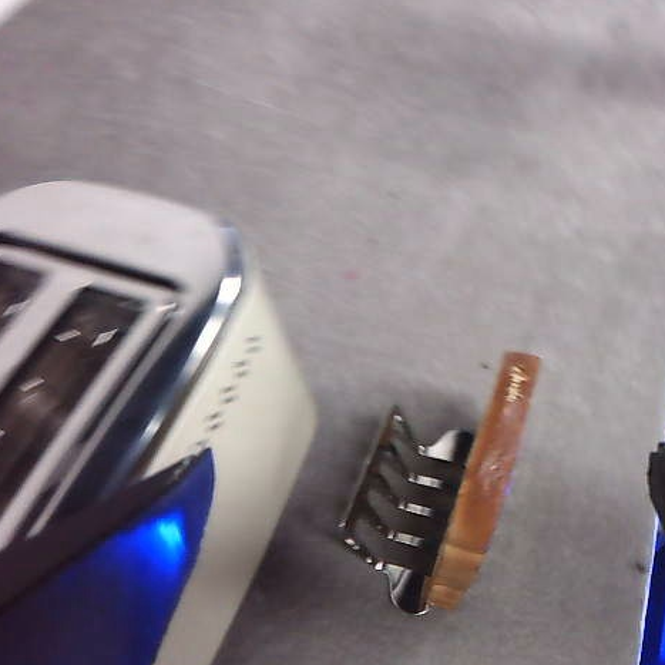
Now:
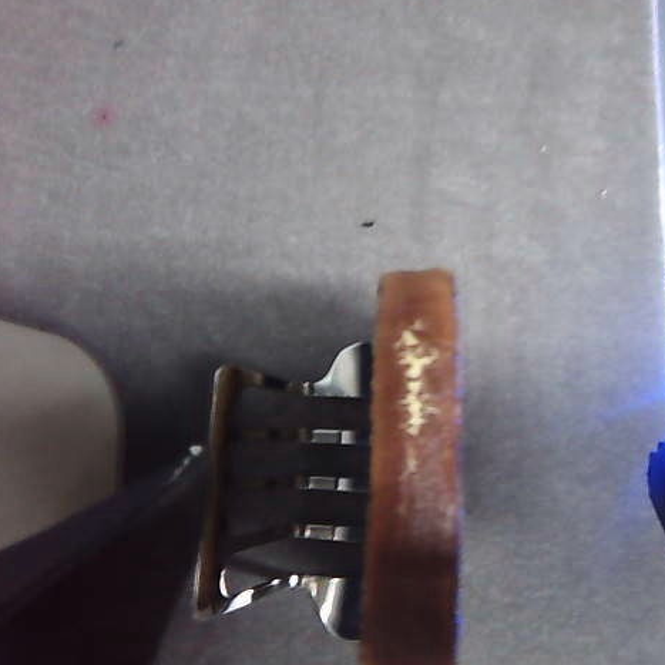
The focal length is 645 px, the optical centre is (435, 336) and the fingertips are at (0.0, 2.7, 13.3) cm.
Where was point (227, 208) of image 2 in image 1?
[405, 338]
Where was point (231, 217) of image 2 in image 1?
[406, 343]
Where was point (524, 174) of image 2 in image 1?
[587, 362]
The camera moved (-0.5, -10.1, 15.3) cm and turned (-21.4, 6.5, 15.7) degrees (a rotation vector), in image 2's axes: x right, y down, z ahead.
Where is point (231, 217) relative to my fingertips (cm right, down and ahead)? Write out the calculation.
Match in image 1: (406, 343)
Lens distortion: small
Without the rotation = (406, 343) rotated by (21.4, -6.5, -15.7) degrees = (296, 112)
Shift in y = 112 - 217 = -105 px
Pixels from centre = 112 - 336 = -224 px
Depth = (focal length * move down - pixels from centre * move ahead) / shift = (645 * (-10.1) - (-224) * 15.3) / (-105) = (-6514.5 - (-3427.2)) / (-105) = -3087.3 / (-105) = 29.4 cm
Right of the camera = (x - centre x) * depth / focal length = (231 - 435) * 29.4 / 645 = -9.3 cm
Down from the camera = (y - centre y) * depth / focal length = (217 - 336) * 29.4 / 645 = -5.4 cm
From the fingertips = (right, down, depth) - fingertips = (-9.3, -5.4, 29.4) - (0.0, 2.7, 13.3) = (-9.3, -8.1, 16.1) cm
If I closed now, would that point be between the fingertips? no
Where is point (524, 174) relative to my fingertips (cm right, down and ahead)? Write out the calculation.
Match in image 1: (587, 362)
Lens distortion: small
Without the rotation = (587, 362) rotated by (21.4, -6.5, -15.7) degrees = (486, 82)
Shift in y = 82 - 174 = -92 px
Pixels from centre = 82 - 336 = -254 px
Depth = (focal length * move down - pixels from centre * move ahead) / shift = (645 * (-10.1) - (-254) * 15.3) / (-92) = (-6514.5 - (-3886.2)) / (-92) = -2628.3 / (-92) = 28.6 cm
Right of the camera = (x - centre x) * depth / focal length = (524 - 435) * 28.6 / 645 = 3.9 cm
Down from the camera = (y - centre y) * depth / focal length = (174 - 336) * 28.6 / 645 = -7.2 cm
From the fingertips = (right, down, depth) - fingertips = (3.9, -7.2, 28.6) - (0.0, 2.7, 13.3) = (3.9, -9.9, 15.3) cm
If I closed now, would that point be between the fingertips? no
